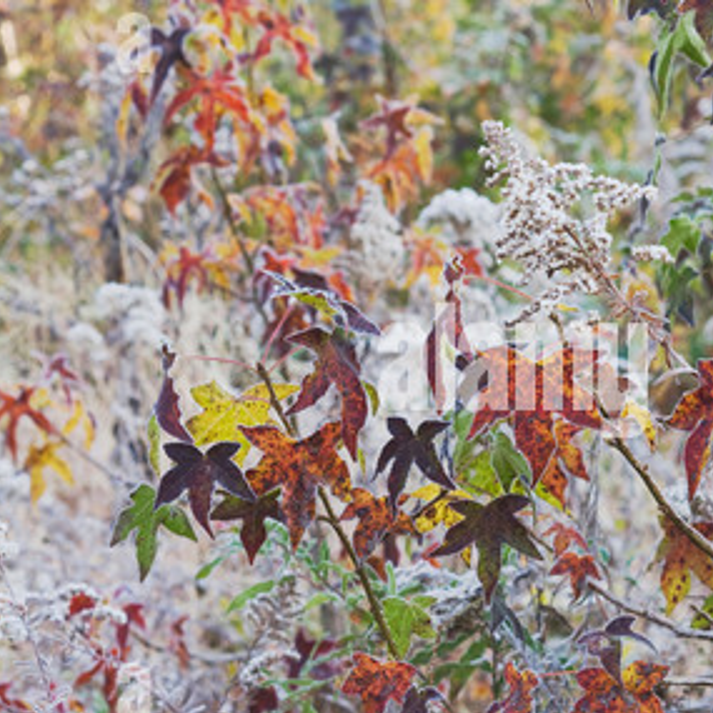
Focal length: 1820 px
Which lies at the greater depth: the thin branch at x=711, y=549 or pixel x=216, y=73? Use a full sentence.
When the thin branch at x=711, y=549 and pixel x=216, y=73 are compared by camera distance, the farther is pixel x=216, y=73.

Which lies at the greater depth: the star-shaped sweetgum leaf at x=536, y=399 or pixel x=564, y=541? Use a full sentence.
When the star-shaped sweetgum leaf at x=536, y=399 and pixel x=564, y=541 are compared by camera distance, the farther is pixel x=564, y=541.

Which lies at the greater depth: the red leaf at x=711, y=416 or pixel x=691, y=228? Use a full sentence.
When the red leaf at x=711, y=416 and pixel x=691, y=228 are compared by camera distance, the farther is pixel x=691, y=228.

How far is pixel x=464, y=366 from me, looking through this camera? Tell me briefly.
Looking through the camera, pixel x=464, y=366 is about 125.6 centimeters away.

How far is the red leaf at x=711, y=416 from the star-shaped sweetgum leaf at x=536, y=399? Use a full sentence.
The real-world distance between the red leaf at x=711, y=416 and the star-shaped sweetgum leaf at x=536, y=399 is approximately 11.9 centimeters.

